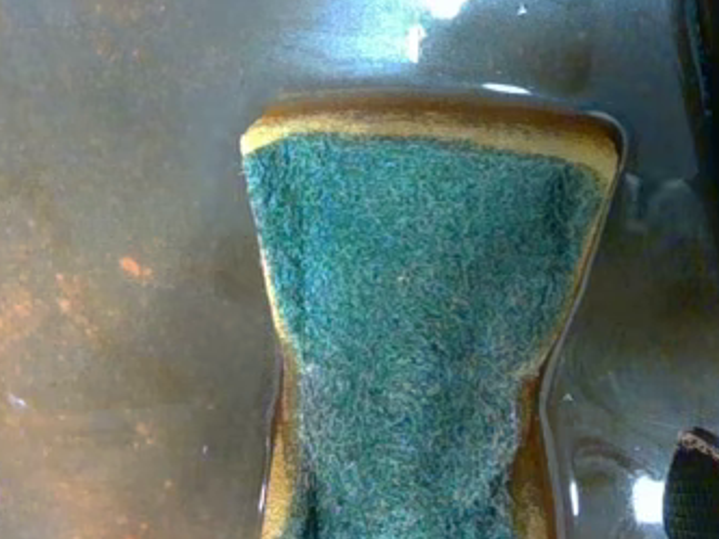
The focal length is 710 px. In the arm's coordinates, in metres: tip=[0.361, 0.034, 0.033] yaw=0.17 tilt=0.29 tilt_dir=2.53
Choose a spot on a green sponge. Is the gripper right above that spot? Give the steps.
Green sponge: at (419, 297)
Where the gripper would land: (341, 418)
Offset right in the picture ≈ 0.010 m
Offset up in the picture ≈ 0.020 m
Picture right, in the arm's axes = (cos(yaw), sin(yaw)) = (cos(0.17), sin(0.17)) = (0.986, 0.169)
Picture up, in the arm's axes = (-sin(yaw), cos(yaw)) = (-0.169, 0.986)
Move = offset right × picture right + offset up × picture up = 0.010 × (0.986, 0.169) + 0.020 × (-0.169, 0.986) = (0.006, 0.021) m
Target = tip + move = (0.361, 0.034) + (0.006, 0.021) = (0.367, 0.055) m
Length of the move = √(0.006² + 0.021²) = 0.022 m
Lined up (within 0.02 m)? 0.022 ≥ 0.02, so no
